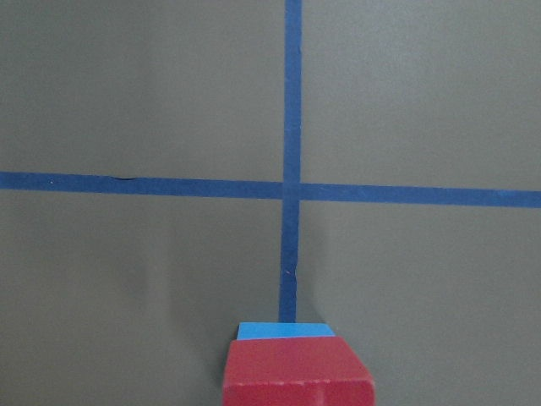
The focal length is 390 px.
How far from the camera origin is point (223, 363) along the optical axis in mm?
224

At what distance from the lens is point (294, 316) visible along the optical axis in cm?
22.6

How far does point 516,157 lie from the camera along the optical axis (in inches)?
9.23

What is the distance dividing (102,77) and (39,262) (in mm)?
112

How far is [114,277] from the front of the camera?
0.223 m

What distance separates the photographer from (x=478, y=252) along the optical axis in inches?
9.10

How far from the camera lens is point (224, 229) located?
0.744 ft

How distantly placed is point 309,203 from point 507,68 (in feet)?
0.479

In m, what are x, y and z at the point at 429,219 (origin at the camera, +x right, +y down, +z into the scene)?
(0.094, 0.009, 0.231)

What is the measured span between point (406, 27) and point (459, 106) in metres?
0.057

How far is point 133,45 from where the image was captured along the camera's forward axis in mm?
230

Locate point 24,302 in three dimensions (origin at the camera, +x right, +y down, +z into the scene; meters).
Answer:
(-0.139, 0.055, 0.221)

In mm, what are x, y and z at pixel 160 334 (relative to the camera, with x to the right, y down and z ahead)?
(-63, 74, 223)

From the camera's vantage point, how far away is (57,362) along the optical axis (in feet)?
0.723

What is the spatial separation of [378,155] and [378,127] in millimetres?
17

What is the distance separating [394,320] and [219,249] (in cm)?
10.9

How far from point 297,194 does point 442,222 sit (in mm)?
87

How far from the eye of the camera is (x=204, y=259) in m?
0.226
